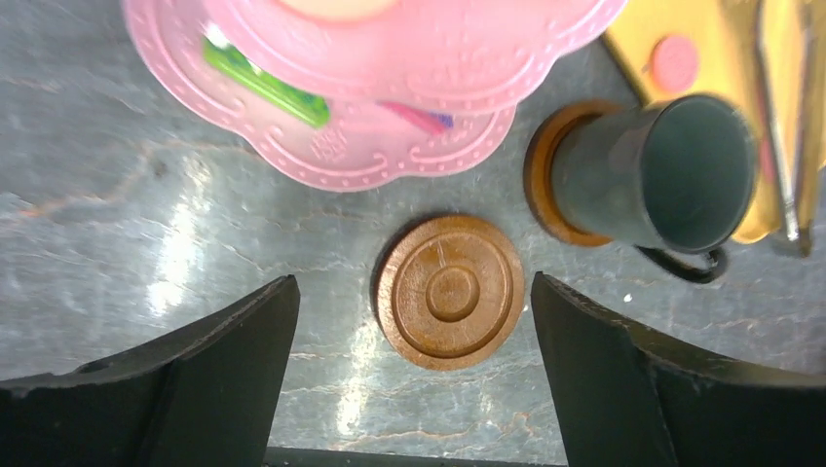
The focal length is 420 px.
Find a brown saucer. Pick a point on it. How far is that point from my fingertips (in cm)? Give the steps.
Where the fingertips would meet: at (414, 287), depth ≈ 14.9 cm
Brown saucer: at (451, 279), depth ≈ 29.2 cm
Ahead = object depth - fingertip depth = 29.2 - 14.9 = 14.3 cm
Right of the fingertips ≈ 2.4 cm
Down from the fingertips ≈ 1.3 cm
Straight-line distance = √(ahead² + right² + down²) = √(14.3² + 2.4² + 1.3²) = 14.6 cm
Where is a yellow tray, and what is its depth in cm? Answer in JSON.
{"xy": [715, 21], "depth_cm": 34.2}
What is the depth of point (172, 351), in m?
0.081
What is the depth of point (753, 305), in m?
0.402
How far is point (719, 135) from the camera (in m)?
0.247
